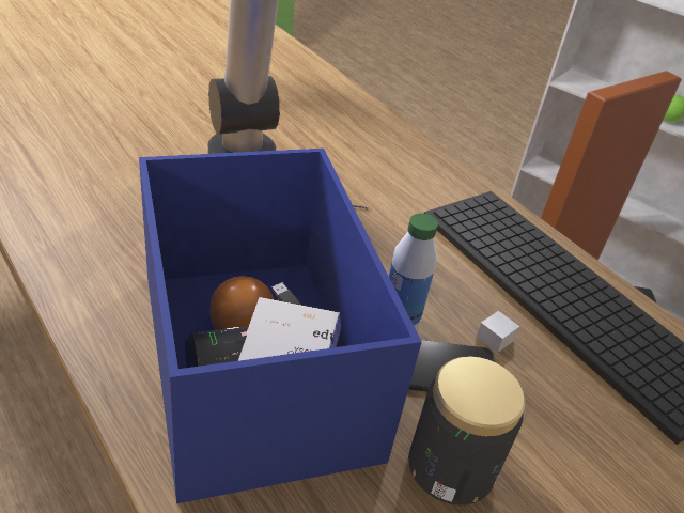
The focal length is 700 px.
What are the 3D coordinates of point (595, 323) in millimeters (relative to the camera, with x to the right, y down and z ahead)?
(308, 81, 847)

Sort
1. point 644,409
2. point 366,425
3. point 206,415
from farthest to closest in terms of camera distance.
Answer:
point 644,409 → point 366,425 → point 206,415

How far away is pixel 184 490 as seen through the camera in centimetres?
60.6

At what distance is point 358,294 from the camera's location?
692 millimetres

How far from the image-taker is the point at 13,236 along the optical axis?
86.1cm

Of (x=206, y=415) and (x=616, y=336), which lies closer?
(x=206, y=415)

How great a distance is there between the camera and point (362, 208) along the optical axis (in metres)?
0.997

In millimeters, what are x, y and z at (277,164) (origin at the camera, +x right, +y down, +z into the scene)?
(-71, -102, 771)

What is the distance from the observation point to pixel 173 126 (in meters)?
1.107

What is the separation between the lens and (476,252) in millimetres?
927

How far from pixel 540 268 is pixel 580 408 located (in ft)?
0.703

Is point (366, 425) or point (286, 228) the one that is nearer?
point (366, 425)

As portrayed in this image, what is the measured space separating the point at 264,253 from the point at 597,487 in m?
0.446

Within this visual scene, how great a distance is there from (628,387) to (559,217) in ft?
3.459

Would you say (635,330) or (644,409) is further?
(635,330)

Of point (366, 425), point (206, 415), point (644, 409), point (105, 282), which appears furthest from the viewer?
point (105, 282)

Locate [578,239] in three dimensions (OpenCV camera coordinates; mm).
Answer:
(651, -46, 1921)

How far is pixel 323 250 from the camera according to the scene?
0.800 m

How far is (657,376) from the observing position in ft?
2.585

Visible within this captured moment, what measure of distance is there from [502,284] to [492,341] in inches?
4.34

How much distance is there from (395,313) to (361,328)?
0.326ft

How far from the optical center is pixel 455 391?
59.8cm

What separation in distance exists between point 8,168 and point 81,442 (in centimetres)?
85.3
